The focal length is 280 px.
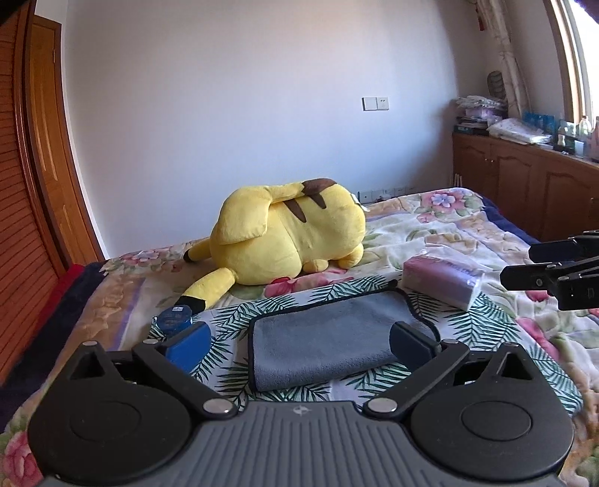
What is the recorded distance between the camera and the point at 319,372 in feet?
1.212

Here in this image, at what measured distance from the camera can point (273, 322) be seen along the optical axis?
49.1cm

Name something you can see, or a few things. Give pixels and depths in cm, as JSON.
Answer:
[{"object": "yellow plush toy", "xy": [288, 229], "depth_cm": 64.4}, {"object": "purple wrapped pack", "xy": [442, 281], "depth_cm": 47.0}, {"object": "grey towel", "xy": [322, 341], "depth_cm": 43.0}, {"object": "leaf-patterned cloth", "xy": [476, 322], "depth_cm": 41.9}, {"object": "bed", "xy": [468, 232], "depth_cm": 75.4}]

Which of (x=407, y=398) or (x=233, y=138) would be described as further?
(x=233, y=138)

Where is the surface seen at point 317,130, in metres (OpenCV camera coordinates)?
(0.085, -0.749, 1.503)

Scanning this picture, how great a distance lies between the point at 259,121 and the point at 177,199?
26.51 inches

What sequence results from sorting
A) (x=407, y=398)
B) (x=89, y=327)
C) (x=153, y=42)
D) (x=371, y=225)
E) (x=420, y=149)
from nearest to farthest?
1. (x=407, y=398)
2. (x=89, y=327)
3. (x=371, y=225)
4. (x=153, y=42)
5. (x=420, y=149)

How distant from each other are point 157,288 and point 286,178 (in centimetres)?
113.2

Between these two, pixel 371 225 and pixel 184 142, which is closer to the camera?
pixel 371 225

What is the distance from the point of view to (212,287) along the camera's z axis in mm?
576

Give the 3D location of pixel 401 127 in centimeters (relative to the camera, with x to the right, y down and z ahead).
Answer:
(62.9, -83.7, 154.9)

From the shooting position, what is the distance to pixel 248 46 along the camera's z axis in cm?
121.4

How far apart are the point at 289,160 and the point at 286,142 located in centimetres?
11.2

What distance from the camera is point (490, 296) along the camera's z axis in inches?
19.46

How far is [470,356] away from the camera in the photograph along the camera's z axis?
0.275 ft

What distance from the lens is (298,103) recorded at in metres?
1.416

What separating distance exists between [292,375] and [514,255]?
0.672 m

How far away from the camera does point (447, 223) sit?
0.823m
